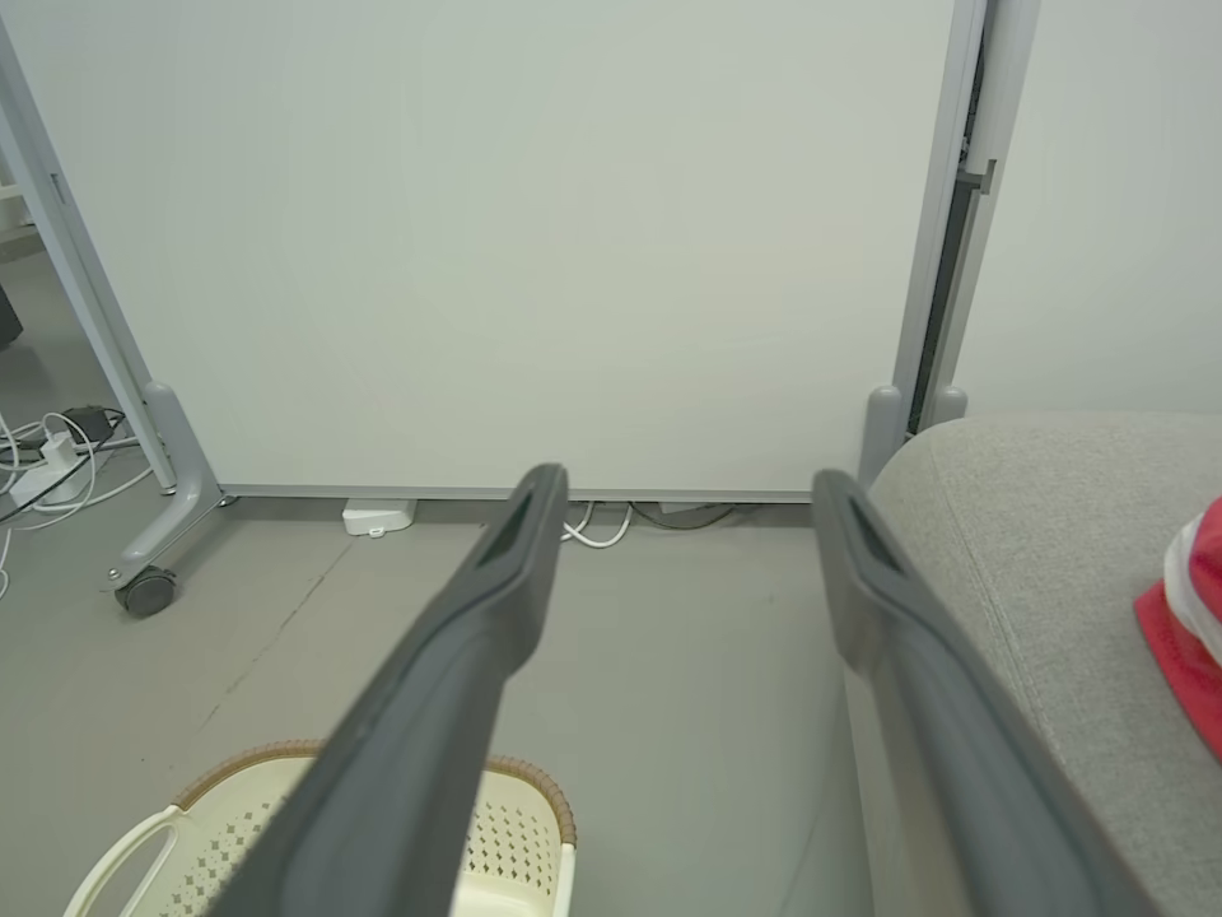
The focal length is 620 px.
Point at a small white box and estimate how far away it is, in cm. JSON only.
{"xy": [374, 517], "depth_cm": 90.2}
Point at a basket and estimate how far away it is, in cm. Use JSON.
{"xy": [516, 880], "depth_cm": 47.4}
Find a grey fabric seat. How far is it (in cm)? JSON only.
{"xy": [1036, 504], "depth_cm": 37.5}
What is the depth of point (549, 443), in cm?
82.7
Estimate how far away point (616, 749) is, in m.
0.62
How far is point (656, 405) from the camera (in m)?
0.79
